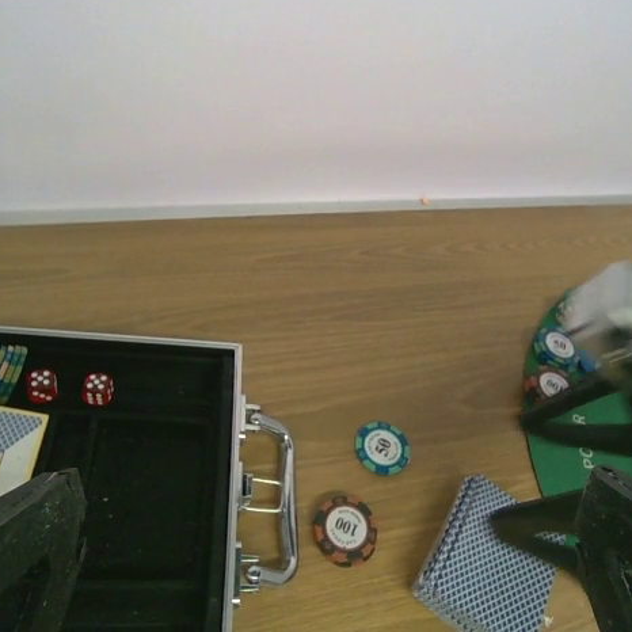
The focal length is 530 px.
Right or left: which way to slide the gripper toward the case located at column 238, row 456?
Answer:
left
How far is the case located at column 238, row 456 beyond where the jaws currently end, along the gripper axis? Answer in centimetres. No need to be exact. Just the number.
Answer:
18
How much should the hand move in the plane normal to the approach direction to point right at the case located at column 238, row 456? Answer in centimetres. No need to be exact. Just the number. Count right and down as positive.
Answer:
[-5, 15]
